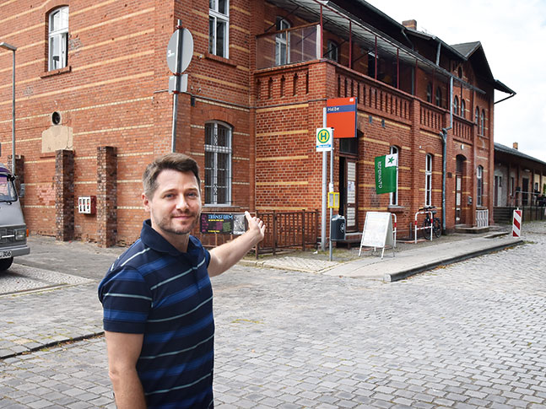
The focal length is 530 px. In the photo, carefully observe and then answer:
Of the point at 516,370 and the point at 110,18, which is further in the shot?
the point at 110,18

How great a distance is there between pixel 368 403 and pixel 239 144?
11.6m

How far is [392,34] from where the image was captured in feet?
76.2

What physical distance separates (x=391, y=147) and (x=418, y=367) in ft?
45.8

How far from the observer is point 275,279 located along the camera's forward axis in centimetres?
1003

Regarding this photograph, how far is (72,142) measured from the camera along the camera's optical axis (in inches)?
610

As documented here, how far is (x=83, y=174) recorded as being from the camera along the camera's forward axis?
1517cm

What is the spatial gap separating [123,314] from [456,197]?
24.2 meters

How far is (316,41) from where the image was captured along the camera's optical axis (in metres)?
14.4

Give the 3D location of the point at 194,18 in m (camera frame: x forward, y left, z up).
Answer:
(13.54, 2.03, 4.81)

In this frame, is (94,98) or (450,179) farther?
(450,179)

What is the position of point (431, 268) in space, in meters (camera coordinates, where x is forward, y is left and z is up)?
(12.05, -3.61, -1.46)

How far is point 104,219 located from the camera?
14.0 meters

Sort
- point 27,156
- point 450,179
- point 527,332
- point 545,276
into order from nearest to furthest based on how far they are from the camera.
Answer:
point 527,332 → point 545,276 → point 27,156 → point 450,179

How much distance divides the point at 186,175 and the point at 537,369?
439 cm

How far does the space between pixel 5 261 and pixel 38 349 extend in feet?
16.9

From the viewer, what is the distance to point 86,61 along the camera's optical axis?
49.4ft

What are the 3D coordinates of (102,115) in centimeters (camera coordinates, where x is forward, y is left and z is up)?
(1465, 478, 248)

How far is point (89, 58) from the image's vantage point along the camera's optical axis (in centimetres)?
1496

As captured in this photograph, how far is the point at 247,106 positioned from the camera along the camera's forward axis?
15.2 meters

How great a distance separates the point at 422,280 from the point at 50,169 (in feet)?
38.8

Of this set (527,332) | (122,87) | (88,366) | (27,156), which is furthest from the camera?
(27,156)
